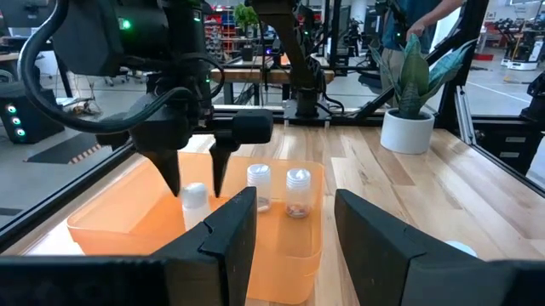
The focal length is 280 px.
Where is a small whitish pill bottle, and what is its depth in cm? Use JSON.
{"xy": [196, 206], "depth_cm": 32.6}
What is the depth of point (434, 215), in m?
0.39
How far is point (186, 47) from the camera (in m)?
0.26
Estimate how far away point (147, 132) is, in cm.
25.7
